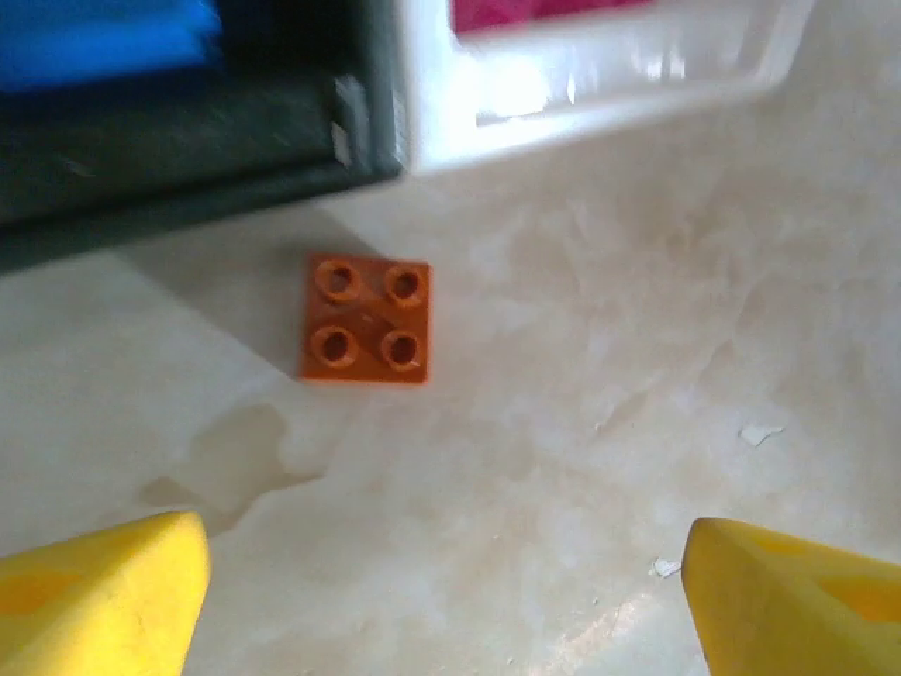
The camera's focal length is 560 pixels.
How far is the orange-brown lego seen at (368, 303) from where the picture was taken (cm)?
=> 13.6 centimetres
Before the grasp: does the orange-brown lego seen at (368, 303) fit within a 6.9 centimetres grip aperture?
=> yes
